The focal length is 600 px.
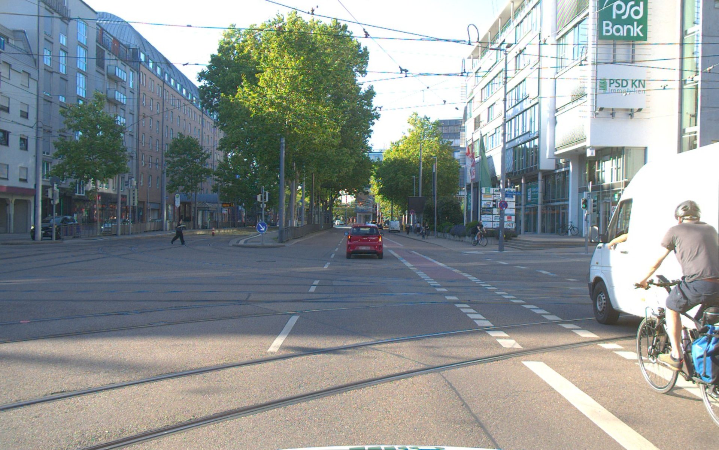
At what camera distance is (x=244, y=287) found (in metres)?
14.3

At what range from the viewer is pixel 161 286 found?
14247 mm

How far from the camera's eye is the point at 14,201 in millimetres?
53517

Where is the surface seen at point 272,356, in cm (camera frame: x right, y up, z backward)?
(-110, -152, -717)

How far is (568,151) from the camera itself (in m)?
50.1

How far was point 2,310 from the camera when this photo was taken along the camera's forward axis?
10.0 meters

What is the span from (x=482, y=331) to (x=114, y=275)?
11.8 metres

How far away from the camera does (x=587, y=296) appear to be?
13.9m

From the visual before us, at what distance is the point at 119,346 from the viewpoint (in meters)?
7.36

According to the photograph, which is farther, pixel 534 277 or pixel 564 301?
pixel 534 277

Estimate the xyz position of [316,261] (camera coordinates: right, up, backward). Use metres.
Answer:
(-1.96, -1.54, -24.15)

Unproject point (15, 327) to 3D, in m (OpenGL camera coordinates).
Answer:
(-5.05, -1.45, -8.72)

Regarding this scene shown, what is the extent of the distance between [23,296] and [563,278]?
14.5m

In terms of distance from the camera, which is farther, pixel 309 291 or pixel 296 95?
pixel 296 95

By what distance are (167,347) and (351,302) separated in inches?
206

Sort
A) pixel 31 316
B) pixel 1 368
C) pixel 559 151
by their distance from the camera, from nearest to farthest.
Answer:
1. pixel 1 368
2. pixel 31 316
3. pixel 559 151

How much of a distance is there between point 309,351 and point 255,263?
1528 cm

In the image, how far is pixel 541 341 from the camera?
8358 millimetres

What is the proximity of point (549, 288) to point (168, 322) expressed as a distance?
385 inches

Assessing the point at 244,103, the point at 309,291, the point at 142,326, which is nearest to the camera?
the point at 142,326

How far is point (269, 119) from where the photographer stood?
4227 cm

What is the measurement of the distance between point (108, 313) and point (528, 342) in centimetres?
674

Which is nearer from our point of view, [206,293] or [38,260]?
[206,293]
